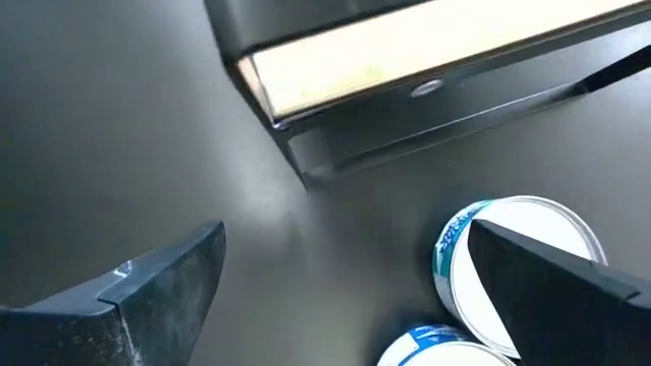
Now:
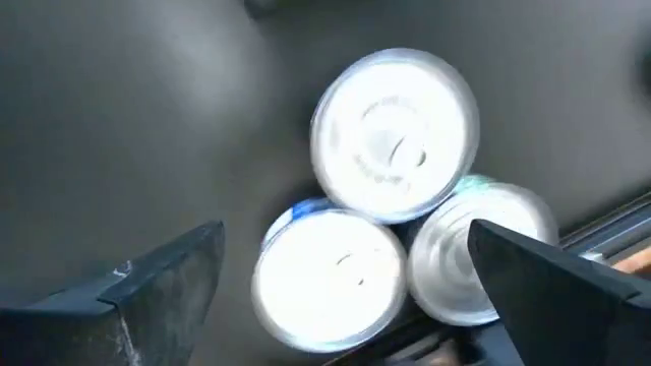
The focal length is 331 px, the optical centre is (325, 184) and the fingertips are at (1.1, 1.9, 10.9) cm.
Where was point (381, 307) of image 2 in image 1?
out of view
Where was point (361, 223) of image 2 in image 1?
[491, 358]
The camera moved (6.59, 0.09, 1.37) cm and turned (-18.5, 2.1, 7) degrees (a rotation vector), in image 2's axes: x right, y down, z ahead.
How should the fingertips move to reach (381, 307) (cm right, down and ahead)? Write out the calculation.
Same point in image 1: out of view, so can't triangulate
Depth ≈ 20.1 cm
Right of the camera = (x - centre x) · depth / focal length = (381 - 325) · 20.1 / 331 = 3.4 cm
Down from the camera = (y - centre y) · depth / focal length = (307 - 184) · 20.1 / 331 = 7.5 cm
Offset = (right, down, depth) - fingertips = (3.4, 7.5, 20.1) - (1.1, 1.9, 10.9) = (2.3, 5.6, 9.2) cm
Between the fingers? no
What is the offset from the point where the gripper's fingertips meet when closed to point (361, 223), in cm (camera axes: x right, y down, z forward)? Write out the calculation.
Same point in image 1: (491, 358)
Lens distortion: small
Corrected for the turn = (491, 358) rotated by (18.5, -2.1, -7) degrees = (473, 219)
Disparity in x = 473 - 361 = 112 px
Pixels from centre = 473 - 325 = 148 px
Depth = (focal length · move right - pixels from centre · move ahead) / disparity = (331 · 6.59 - 148 · 1.37) / 112 = (2181.29 - 202.76) / 112 = 1978.53 / 112 = 17.7 cm
Right of the camera = (x - centre x) · depth / focal length = (361 - 325) · 17.7 / 331 = 1.9 cm
Down from the camera = (y - centre y) · depth / focal length = (223 - 184) · 17.7 / 331 = 2.1 cm
Offset = (right, down, depth) - fingertips = (1.9, 2.1, 17.7) - (1.1, 1.9, 10.9) = (0.8, 0.2, 6.8) cm
Between the fingers? no
